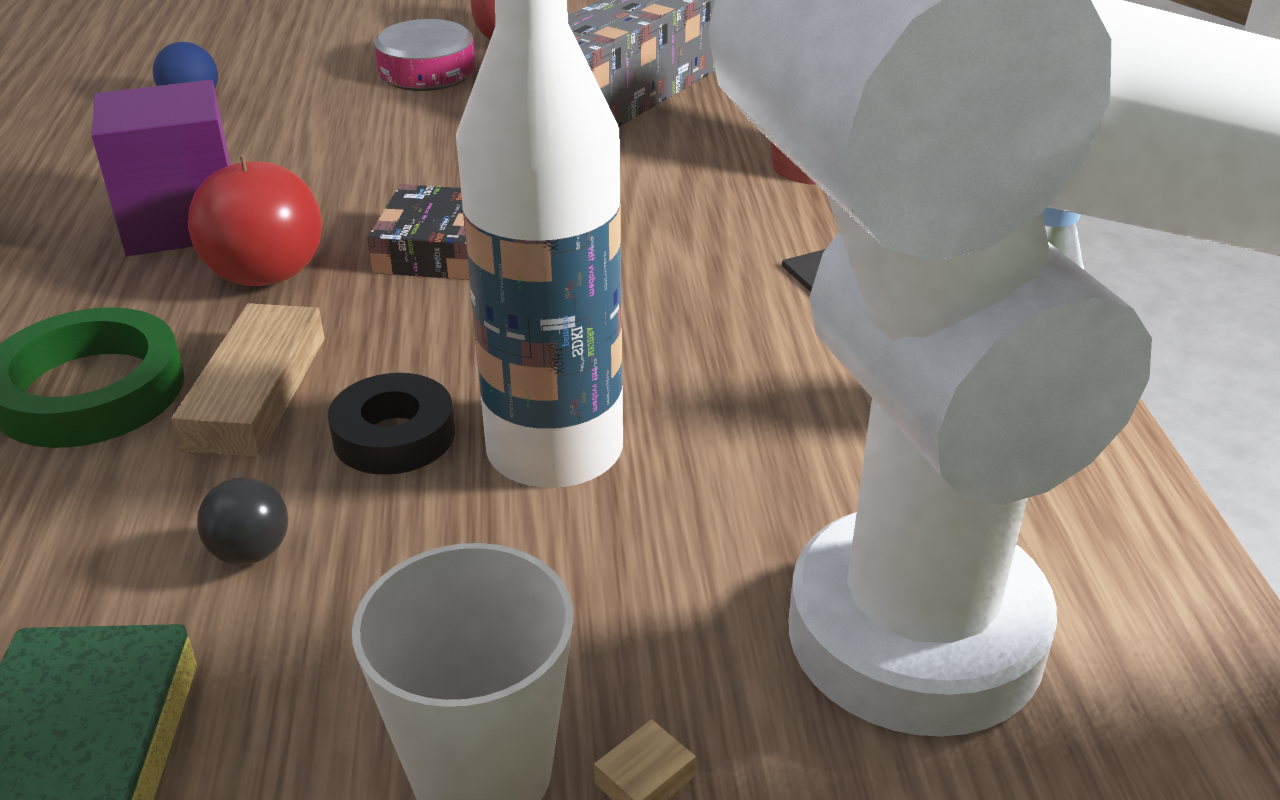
The 3D distance between the ball located at (x=242, y=521) and the block located at (x=645, y=766) comes to 22.8 centimetres.
Between point (x=596, y=482) and the box located at (x=157, y=158), the more distant from the lens is the box located at (x=157, y=158).
The distance between the lens and the ball located at (x=242, y=521) is 59.8 centimetres.
The direct distance between point (x=939, y=235) and the box located at (x=157, y=158) works out to 61.6 centimetres.
Seen from the camera, the block located at (x=645, y=766) lies at a depth of 51.3 centimetres.
Point (x=366, y=453) sits 67.1 centimetres from the camera.
